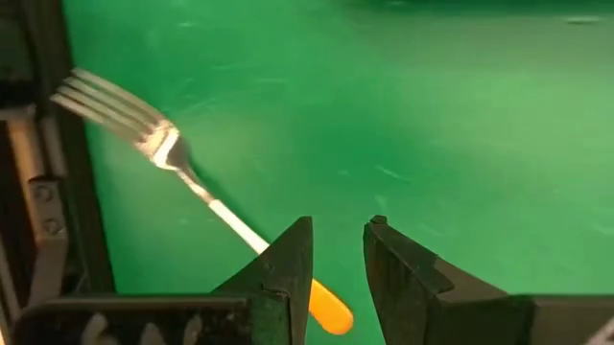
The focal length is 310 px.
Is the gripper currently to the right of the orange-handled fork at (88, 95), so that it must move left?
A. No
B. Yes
B
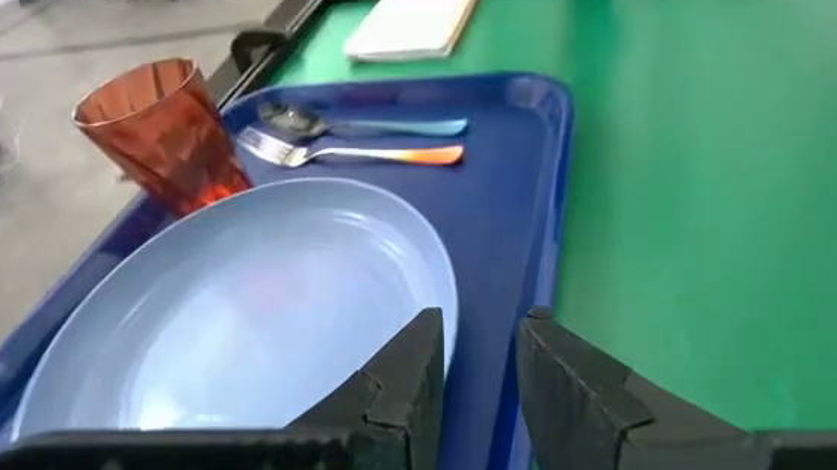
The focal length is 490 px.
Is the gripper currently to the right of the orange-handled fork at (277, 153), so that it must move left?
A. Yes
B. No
A
